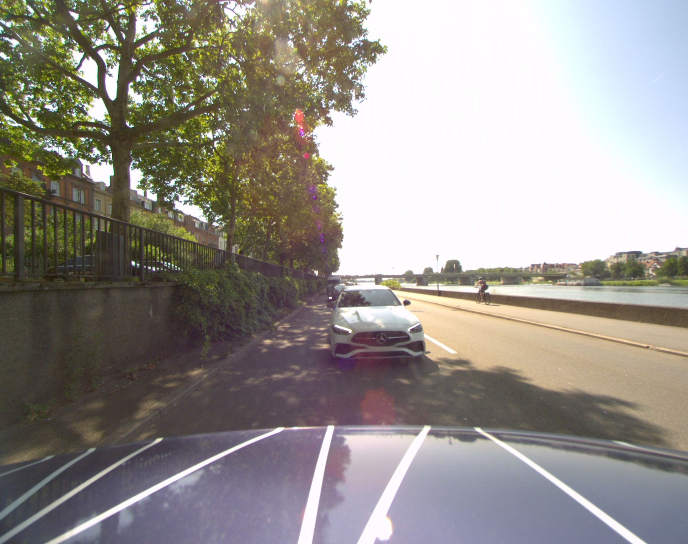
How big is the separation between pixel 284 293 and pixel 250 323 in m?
5.99

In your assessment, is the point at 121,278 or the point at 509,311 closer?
the point at 121,278

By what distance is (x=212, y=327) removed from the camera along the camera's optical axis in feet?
21.0

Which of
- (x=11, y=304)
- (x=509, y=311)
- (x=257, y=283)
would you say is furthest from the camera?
(x=509, y=311)

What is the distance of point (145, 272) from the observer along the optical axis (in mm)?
5143

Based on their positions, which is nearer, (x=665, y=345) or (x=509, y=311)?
(x=665, y=345)

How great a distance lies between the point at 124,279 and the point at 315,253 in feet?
96.6

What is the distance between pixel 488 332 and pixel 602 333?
294cm

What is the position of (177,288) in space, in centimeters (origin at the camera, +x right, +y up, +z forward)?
(-338, -33, 560)

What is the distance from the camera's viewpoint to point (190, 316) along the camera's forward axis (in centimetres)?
595

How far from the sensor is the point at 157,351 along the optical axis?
510cm

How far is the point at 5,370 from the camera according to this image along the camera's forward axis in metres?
2.69

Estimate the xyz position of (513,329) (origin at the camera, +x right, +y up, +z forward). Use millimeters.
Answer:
(5649, -1957, 9839)

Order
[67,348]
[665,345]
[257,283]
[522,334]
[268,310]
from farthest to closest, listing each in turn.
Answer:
[268,310]
[257,283]
[522,334]
[665,345]
[67,348]

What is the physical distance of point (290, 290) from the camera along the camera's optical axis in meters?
17.2

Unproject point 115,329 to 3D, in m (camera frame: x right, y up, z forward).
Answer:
(-3.50, -0.88, 4.16)

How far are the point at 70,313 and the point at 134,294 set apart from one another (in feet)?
3.63

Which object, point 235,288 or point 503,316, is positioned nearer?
point 235,288

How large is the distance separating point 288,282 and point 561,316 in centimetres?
1368

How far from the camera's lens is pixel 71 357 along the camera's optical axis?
129 inches

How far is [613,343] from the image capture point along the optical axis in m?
7.47

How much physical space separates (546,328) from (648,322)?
2.97 metres

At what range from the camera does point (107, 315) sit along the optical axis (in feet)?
13.2
